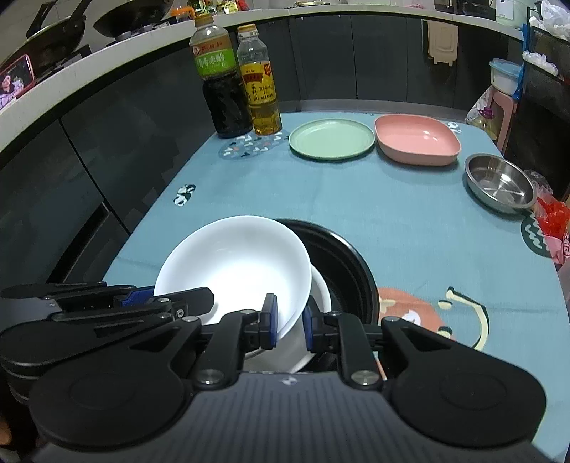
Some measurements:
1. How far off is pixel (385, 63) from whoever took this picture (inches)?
52.8
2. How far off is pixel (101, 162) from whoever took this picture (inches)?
15.4
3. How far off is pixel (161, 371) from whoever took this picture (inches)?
2.1
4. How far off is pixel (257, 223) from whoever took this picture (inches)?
6.7
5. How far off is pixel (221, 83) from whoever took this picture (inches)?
16.8
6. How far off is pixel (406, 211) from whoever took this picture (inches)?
12.0
